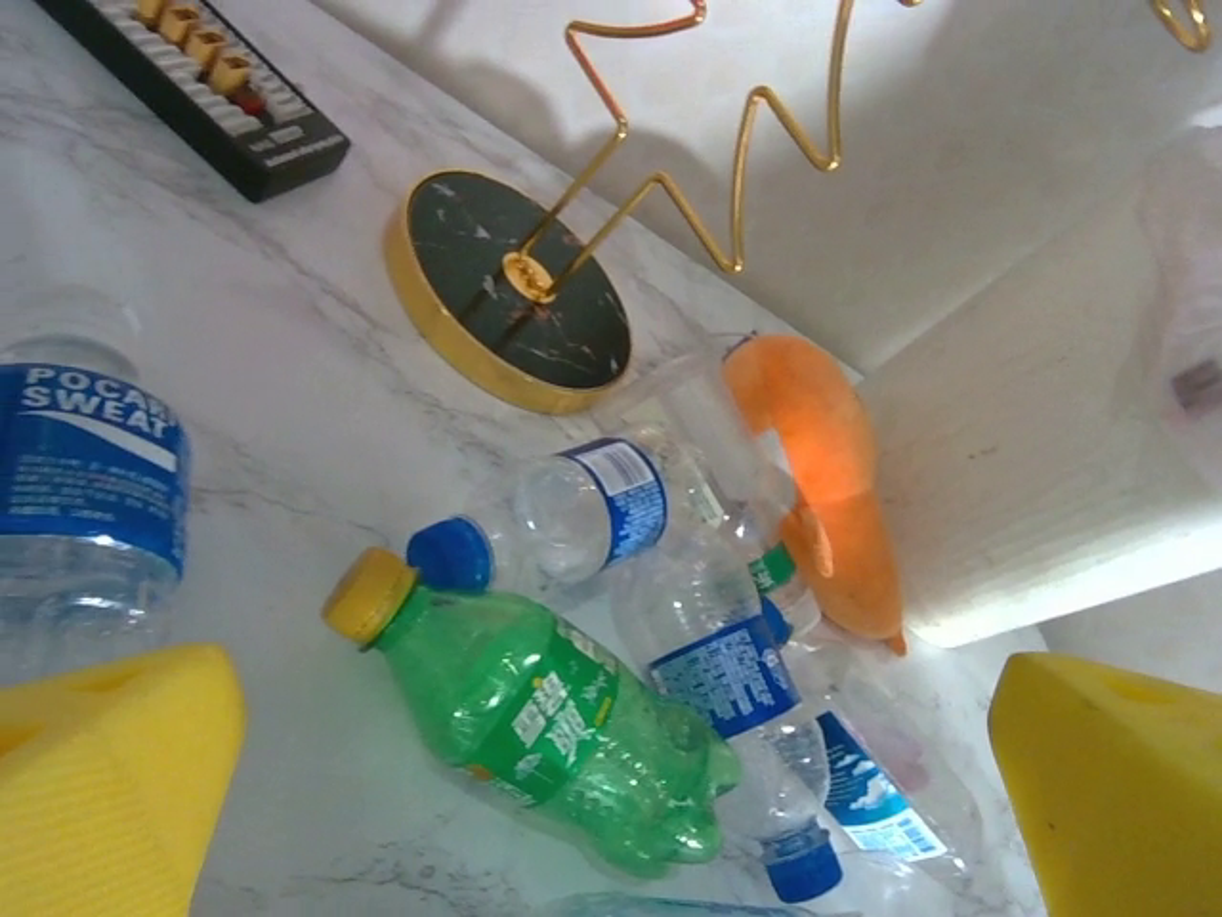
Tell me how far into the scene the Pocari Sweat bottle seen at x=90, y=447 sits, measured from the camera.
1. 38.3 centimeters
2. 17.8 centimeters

2. 17.8 centimeters

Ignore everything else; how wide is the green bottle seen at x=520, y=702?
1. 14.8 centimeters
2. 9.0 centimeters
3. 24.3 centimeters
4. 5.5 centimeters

4. 5.5 centimeters

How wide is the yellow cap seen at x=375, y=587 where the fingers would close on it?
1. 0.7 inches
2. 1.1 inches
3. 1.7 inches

2. 1.1 inches

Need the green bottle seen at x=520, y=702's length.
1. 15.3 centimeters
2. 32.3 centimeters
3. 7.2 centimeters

1. 15.3 centimeters

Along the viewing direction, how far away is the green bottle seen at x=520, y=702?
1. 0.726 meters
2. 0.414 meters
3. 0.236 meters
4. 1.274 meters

3. 0.236 meters

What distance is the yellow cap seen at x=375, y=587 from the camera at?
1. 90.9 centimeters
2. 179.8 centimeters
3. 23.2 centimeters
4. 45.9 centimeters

3. 23.2 centimeters

